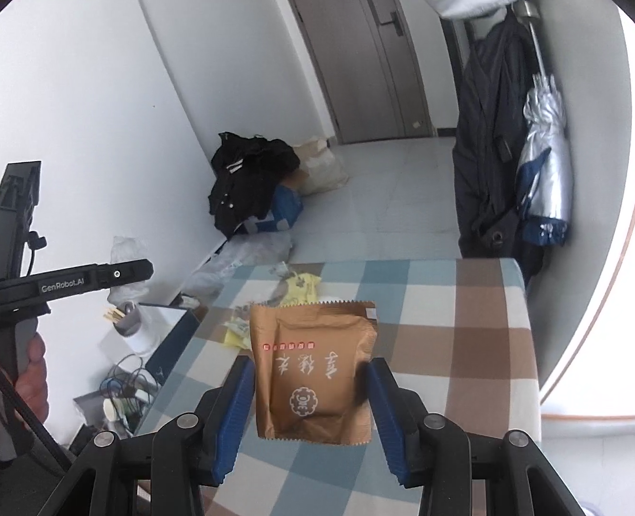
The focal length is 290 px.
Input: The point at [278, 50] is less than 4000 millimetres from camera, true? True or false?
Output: true
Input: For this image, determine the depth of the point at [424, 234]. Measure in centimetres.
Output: Around 114.8 centimetres.
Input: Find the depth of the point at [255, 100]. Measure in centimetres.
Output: About 163.6 centimetres from the camera.
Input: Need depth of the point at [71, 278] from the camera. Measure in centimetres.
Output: It's about 13.8 centimetres away.
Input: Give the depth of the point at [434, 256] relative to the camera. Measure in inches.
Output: Estimated at 40.5 inches.
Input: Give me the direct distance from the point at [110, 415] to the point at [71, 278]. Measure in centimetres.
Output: My estimate is 81.0 centimetres.
